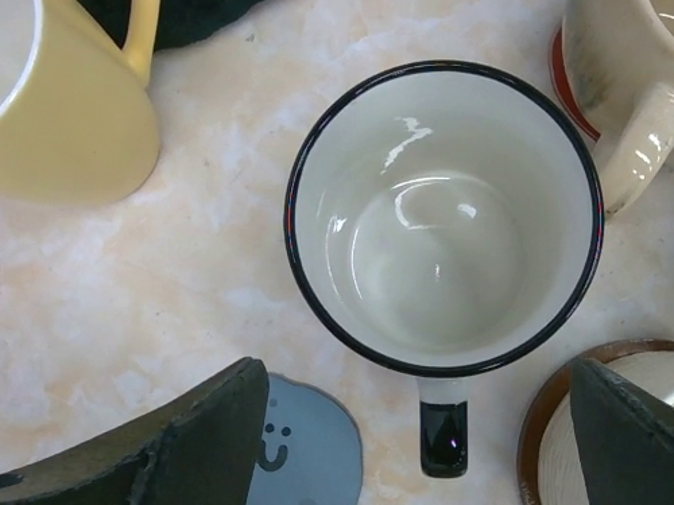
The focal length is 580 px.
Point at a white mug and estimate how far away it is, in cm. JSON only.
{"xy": [444, 205], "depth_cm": 24.5}
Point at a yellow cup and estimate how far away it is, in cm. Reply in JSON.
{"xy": [15, 128], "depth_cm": 17.8}
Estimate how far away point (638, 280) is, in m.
0.26
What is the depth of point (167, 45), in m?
0.27
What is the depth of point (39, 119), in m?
0.18
